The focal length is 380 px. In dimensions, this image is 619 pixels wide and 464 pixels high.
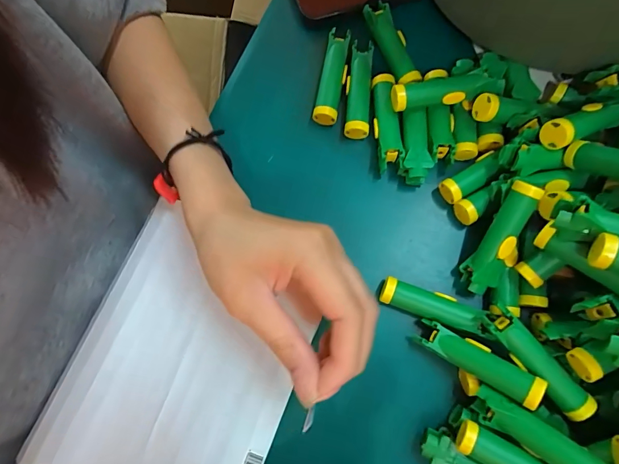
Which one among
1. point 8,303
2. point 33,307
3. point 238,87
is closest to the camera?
point 8,303

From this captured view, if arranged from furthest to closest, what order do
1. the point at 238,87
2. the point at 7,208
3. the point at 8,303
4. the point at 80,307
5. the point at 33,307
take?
the point at 238,87 > the point at 80,307 > the point at 33,307 > the point at 8,303 > the point at 7,208

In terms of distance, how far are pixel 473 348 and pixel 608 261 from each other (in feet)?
0.30

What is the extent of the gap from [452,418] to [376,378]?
5.6 centimetres

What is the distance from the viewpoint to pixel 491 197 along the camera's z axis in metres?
0.28

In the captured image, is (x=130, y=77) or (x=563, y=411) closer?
(x=563, y=411)

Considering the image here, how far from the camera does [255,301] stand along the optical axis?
206 mm

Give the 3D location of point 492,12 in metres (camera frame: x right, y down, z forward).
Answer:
(0.164, -0.196, 0.341)

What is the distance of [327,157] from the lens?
0.32 meters

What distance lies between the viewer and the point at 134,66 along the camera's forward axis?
0.28 metres

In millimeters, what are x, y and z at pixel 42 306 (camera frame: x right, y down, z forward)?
(-193, 54, 277)

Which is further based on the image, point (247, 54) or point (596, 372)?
point (247, 54)

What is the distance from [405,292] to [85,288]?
255mm

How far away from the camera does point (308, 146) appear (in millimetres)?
322

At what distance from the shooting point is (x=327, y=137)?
32.0 centimetres

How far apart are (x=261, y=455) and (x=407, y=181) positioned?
219 mm

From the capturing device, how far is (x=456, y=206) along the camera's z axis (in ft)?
0.95

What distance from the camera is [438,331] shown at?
26.1 centimetres

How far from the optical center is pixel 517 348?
0.24 m

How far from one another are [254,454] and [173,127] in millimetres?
227

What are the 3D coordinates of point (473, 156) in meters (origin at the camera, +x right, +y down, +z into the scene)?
(0.128, -0.060, 0.300)

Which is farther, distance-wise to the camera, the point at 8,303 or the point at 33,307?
the point at 33,307

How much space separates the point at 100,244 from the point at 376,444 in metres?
0.27
